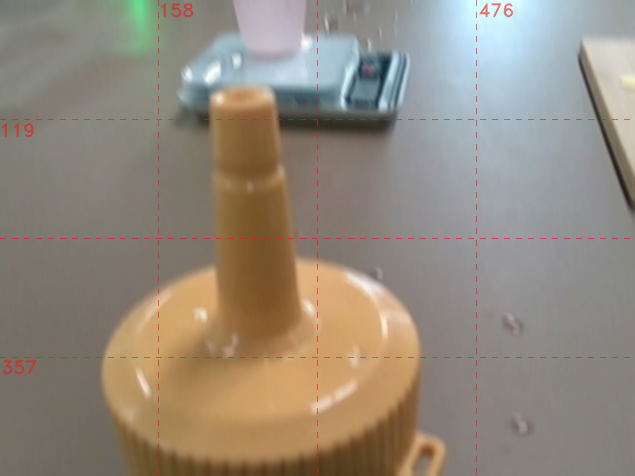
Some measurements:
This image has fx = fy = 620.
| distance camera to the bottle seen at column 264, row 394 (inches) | 3.3 |
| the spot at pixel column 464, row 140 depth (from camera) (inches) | 20.5 |
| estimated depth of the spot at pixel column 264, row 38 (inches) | 23.0 |
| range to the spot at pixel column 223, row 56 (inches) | 23.8 |
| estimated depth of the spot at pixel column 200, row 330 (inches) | 3.8 |
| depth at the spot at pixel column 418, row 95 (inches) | 23.7 |
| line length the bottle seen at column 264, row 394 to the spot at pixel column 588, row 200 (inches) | 16.0 |
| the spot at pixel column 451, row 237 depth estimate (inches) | 15.9 |
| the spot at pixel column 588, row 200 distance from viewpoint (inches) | 17.2 |
